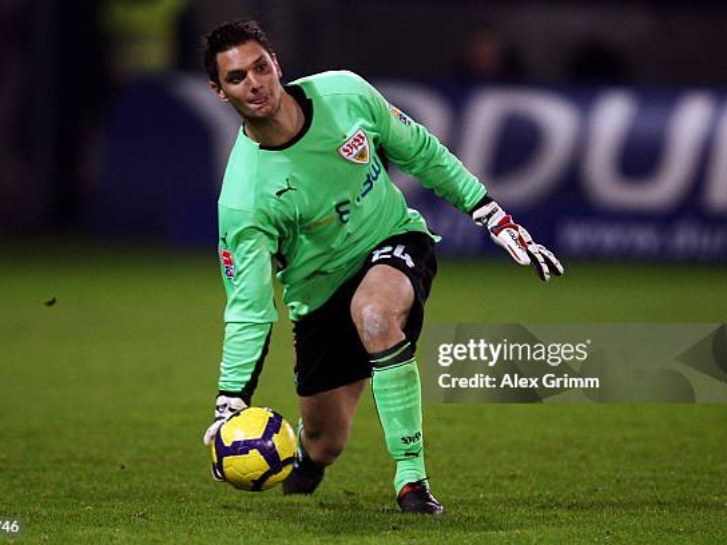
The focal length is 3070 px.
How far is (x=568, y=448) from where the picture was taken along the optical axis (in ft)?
52.3

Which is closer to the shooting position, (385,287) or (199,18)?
(385,287)

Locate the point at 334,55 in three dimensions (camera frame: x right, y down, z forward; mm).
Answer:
(-406, -3069, 43405)

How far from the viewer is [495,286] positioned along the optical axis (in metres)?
29.3

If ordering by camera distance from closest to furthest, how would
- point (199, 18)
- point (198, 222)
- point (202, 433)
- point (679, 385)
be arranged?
point (679, 385) → point (202, 433) → point (198, 222) → point (199, 18)

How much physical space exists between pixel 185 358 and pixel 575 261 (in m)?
11.7

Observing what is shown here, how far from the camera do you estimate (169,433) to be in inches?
659

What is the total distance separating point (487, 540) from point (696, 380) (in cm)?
298

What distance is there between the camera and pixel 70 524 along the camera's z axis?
12.1 meters

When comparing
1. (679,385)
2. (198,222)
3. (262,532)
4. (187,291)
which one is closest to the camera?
(262,532)

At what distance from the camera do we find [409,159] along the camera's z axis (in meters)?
13.1

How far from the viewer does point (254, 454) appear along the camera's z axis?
11740mm

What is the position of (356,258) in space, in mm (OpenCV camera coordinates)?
(-31, -59, 12977)

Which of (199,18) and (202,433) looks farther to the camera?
(199,18)

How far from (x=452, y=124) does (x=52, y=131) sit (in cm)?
1209

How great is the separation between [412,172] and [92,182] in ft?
109

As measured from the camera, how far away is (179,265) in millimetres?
33647

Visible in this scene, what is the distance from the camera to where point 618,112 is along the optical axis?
3376 cm

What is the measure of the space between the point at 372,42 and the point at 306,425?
31.1m

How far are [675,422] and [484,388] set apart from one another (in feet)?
12.3

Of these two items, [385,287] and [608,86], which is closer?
[385,287]

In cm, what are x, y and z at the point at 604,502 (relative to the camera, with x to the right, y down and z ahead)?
(103, 98, 1308)

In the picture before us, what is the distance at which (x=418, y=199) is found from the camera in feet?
109
